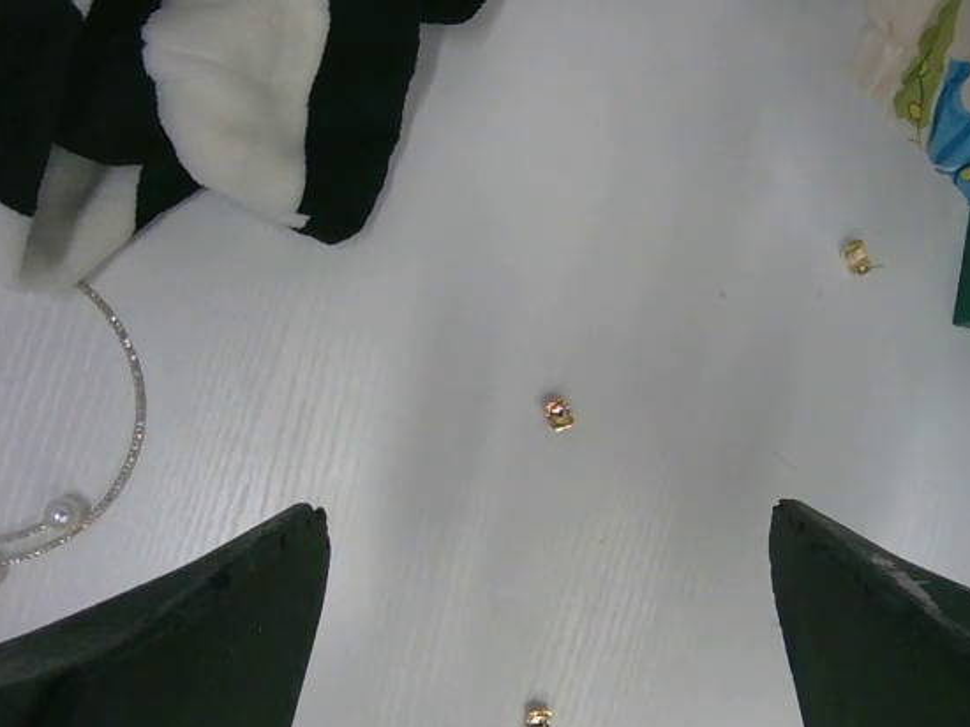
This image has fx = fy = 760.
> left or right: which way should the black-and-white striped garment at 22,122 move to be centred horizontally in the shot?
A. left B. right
B
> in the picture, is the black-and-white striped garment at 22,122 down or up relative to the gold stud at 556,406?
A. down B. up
B
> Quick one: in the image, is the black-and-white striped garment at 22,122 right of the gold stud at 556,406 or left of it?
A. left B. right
A
